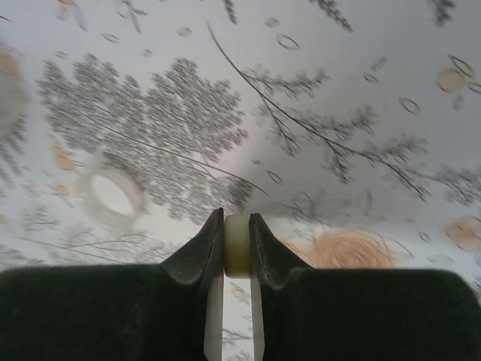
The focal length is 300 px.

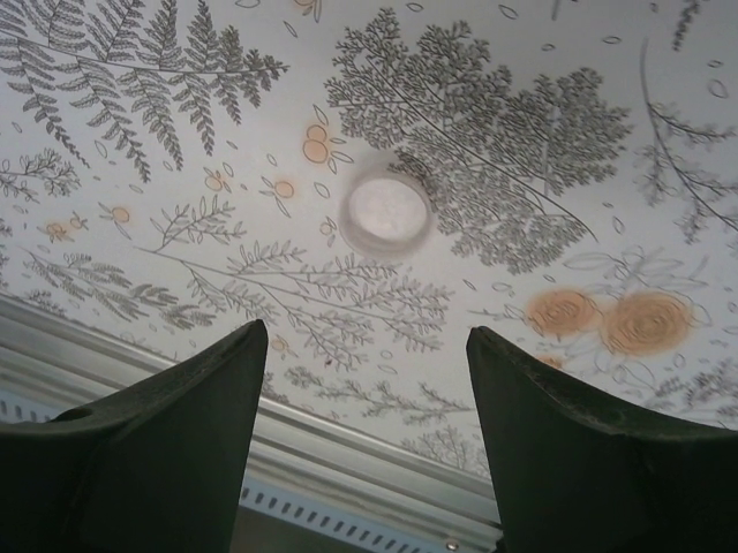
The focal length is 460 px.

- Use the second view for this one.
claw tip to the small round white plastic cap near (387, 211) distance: 3.0 in
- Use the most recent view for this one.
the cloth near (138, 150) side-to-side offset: left: 4.2 in
